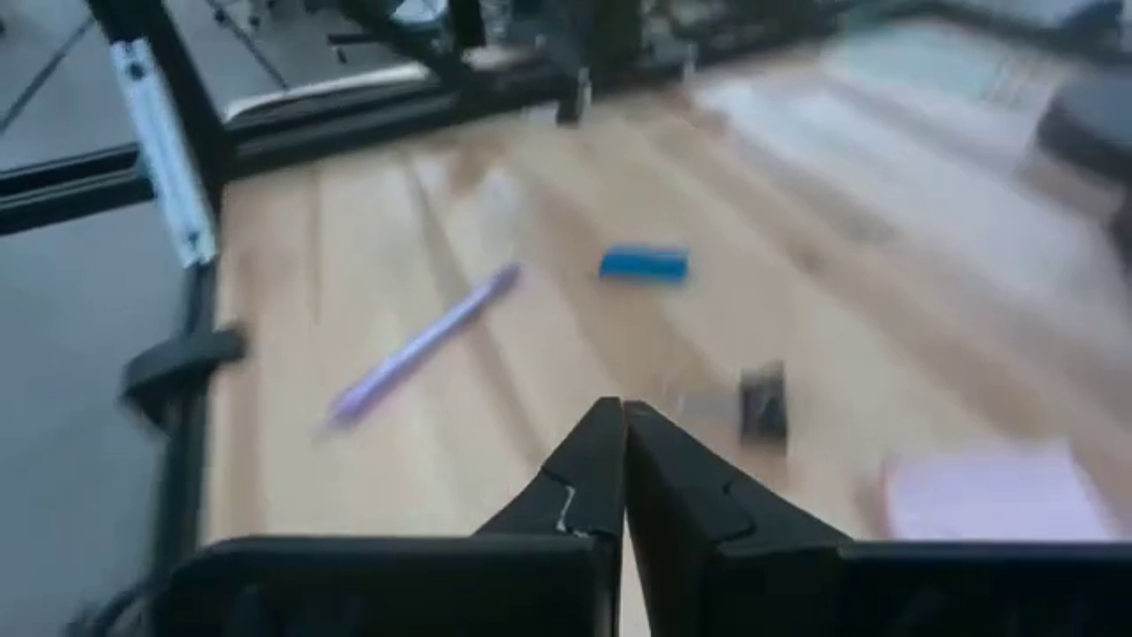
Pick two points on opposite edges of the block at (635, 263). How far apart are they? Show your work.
True size ~ 5.1 cm
Edge pixels: (601, 260), (689, 268)
Size in pixels = sqrt((689 - 601)**2 + (268 - 260)**2) = 88 px
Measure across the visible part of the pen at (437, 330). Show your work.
True size ~ 14.2 cm
Edge pixels: (323, 429), (516, 263)
Size in pixels = sqrt((516 - 323)**2 + (429 - 263)**2) = 255 px
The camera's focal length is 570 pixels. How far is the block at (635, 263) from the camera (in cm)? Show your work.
Depth = focal length * true size / size in pixels = 570 * 5.1 / 88 = 33.0 cm
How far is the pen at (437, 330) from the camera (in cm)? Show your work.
Depth = focal length * true size / size in pixels = 570 * 14.2 / 255 = 31.7 cm
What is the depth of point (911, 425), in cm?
24.6
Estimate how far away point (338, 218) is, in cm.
40.1
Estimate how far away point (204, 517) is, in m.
0.236
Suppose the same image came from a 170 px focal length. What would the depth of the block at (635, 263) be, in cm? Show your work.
Depth = focal length * true size / size in pixels = 170 * 5.1 / 88 = 9.9 cm
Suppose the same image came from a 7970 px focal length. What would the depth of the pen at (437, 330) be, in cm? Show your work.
Depth = focal length * true size / size in pixels = 7970 * 14.2 / 255 = 443.8 cm
